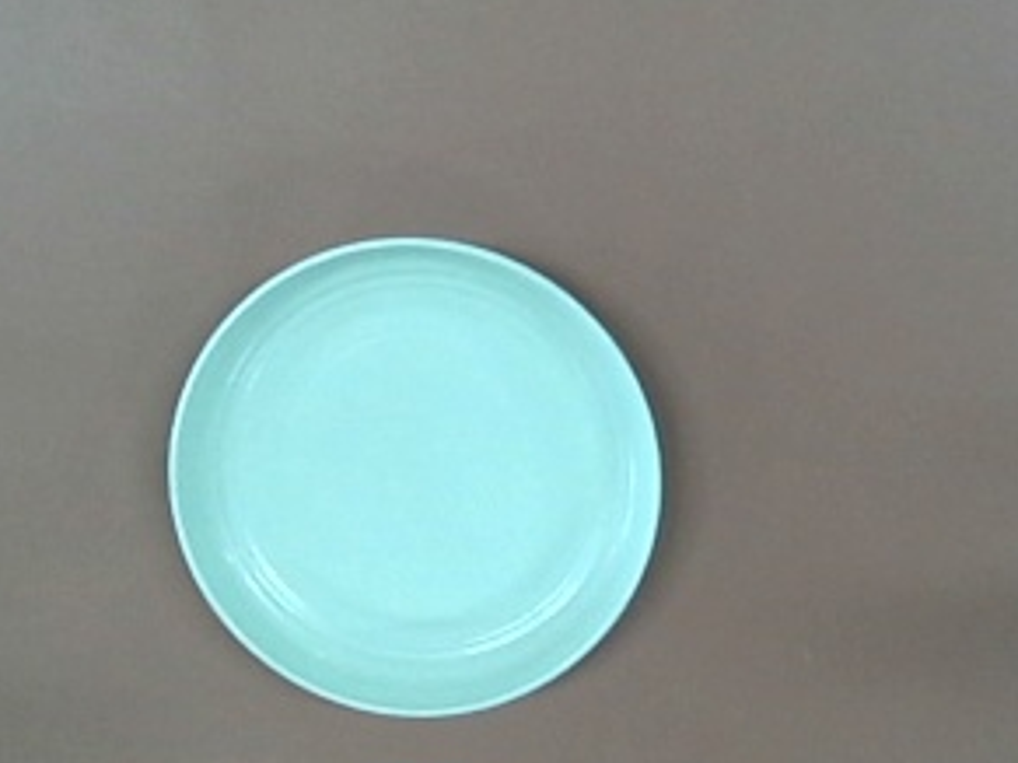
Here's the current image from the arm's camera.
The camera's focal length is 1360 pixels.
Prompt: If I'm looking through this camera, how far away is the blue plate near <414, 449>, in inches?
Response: about 22.1 inches

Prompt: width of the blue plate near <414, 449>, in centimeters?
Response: about 19.8 centimeters

